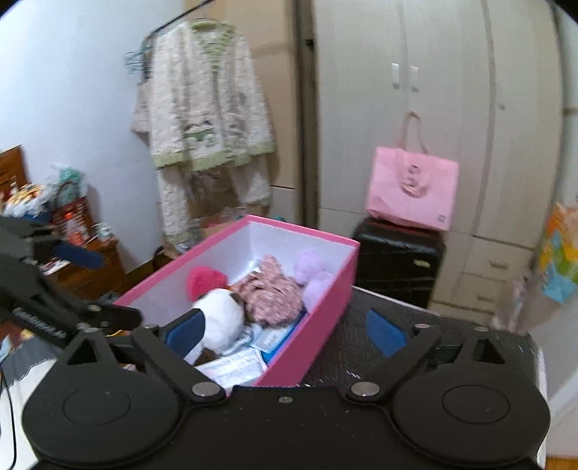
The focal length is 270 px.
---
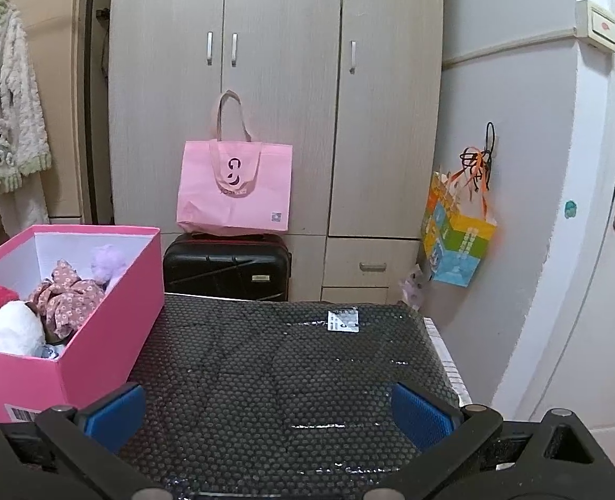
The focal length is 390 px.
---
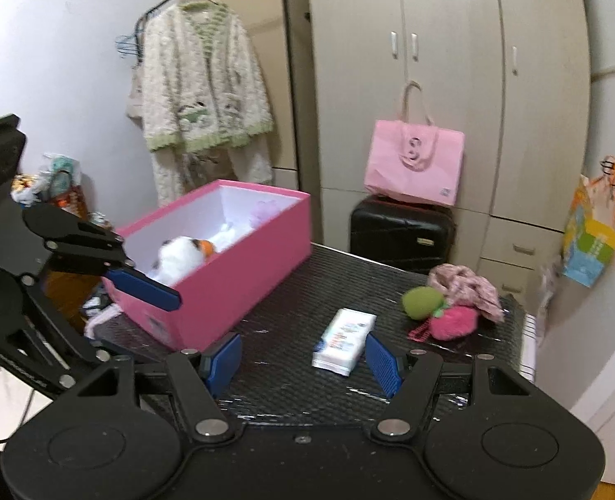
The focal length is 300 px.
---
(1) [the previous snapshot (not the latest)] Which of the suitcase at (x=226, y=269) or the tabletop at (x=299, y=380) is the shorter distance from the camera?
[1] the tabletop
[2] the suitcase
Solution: 1
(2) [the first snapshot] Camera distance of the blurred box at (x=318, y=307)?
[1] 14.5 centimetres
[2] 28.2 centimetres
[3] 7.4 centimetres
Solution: 2
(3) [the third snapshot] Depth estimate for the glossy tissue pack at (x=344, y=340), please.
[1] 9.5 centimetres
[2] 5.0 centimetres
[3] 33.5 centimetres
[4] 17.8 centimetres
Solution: 3
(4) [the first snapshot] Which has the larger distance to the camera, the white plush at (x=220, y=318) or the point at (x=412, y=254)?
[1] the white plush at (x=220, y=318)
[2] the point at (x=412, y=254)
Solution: 2
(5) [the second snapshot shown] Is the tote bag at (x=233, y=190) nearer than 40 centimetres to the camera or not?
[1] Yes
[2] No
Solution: 2
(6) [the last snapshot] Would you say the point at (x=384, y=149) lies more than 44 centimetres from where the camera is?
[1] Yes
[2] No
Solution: 1
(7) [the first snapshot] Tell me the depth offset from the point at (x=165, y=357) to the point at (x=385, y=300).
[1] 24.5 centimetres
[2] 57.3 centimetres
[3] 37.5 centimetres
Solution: 3
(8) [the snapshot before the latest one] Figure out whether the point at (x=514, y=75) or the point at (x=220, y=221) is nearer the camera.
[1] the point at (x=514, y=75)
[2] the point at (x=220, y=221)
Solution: 1
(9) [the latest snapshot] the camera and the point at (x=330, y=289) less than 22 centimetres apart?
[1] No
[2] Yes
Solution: 1
